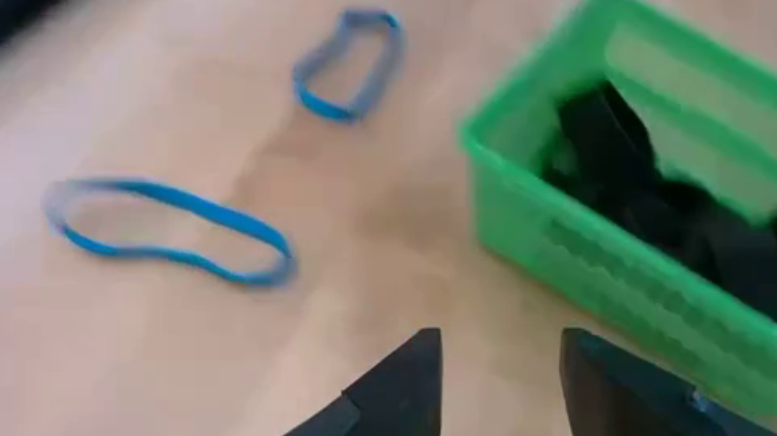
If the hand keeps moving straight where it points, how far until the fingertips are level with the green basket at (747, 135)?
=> 4.7 in
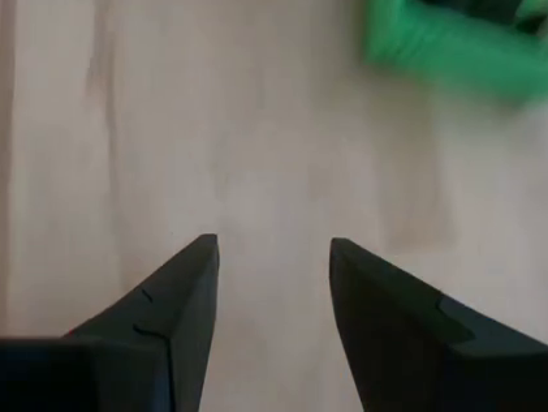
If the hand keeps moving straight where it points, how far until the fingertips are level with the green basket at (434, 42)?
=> 5.5 in
